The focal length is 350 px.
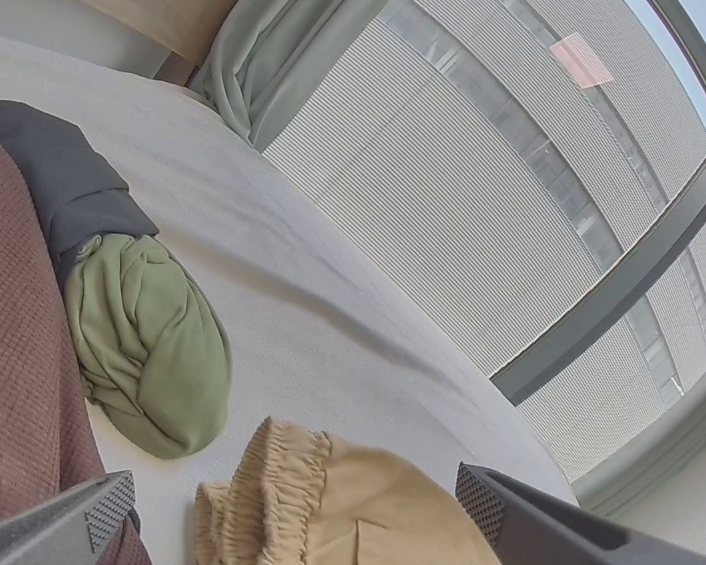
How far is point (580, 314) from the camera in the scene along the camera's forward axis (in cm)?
128.5

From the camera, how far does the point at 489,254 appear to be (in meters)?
1.243

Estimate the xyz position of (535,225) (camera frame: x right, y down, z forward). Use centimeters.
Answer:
(67.2, -20.9, 121.6)

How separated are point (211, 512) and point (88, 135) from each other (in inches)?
14.54

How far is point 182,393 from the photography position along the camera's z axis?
0.149 m

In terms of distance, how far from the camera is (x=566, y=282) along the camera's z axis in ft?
4.219

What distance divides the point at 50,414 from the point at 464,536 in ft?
0.888

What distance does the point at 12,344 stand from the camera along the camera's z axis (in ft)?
0.274

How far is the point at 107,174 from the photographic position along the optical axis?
18.2cm

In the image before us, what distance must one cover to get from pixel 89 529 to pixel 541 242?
1.423 meters

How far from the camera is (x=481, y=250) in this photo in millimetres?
1236

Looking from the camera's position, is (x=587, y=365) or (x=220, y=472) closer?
(x=220, y=472)

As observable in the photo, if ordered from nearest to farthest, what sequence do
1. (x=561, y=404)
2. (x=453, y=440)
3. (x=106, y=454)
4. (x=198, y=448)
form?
(x=106, y=454) < (x=198, y=448) < (x=453, y=440) < (x=561, y=404)

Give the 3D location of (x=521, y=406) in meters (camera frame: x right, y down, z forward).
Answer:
(0.709, 0.498, 1.337)

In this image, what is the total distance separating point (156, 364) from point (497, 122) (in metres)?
1.271

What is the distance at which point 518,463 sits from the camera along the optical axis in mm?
694

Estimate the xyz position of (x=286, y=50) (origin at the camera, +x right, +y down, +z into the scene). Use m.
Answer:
(-0.165, -0.657, 0.859)

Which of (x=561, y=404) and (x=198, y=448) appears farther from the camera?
(x=561, y=404)

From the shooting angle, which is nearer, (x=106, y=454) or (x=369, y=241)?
(x=106, y=454)

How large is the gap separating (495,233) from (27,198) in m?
1.293

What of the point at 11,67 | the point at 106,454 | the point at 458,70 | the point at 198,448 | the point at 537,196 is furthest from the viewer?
the point at 537,196

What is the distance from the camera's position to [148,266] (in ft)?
0.550

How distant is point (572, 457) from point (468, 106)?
1.600 m
